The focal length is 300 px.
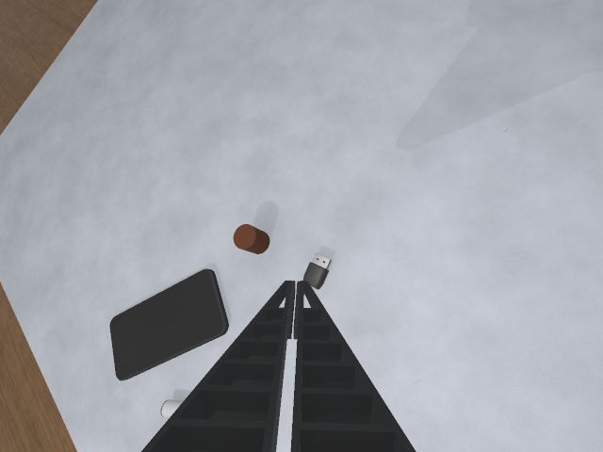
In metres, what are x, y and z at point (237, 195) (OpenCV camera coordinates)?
(-0.069, -0.033, 0.322)

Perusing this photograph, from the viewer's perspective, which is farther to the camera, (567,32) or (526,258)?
(567,32)

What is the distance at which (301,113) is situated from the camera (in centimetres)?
31.8

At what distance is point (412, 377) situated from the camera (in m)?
0.22

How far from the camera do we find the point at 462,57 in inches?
10.65

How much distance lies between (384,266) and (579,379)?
0.457 ft

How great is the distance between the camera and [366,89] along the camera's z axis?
0.976 ft

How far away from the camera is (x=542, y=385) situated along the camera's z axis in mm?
197

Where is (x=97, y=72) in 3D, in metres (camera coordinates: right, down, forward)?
(-0.329, -0.248, 0.480)

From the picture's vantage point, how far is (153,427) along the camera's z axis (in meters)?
0.29

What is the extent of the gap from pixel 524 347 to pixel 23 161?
705 millimetres

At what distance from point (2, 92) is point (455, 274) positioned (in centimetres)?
294.4

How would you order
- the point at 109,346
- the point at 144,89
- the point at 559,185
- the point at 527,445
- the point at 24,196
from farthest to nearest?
the point at 24,196 → the point at 144,89 → the point at 109,346 → the point at 559,185 → the point at 527,445

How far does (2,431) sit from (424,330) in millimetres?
1858

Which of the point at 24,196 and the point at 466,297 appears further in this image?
the point at 24,196

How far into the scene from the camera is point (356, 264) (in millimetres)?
259

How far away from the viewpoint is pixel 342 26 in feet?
1.07
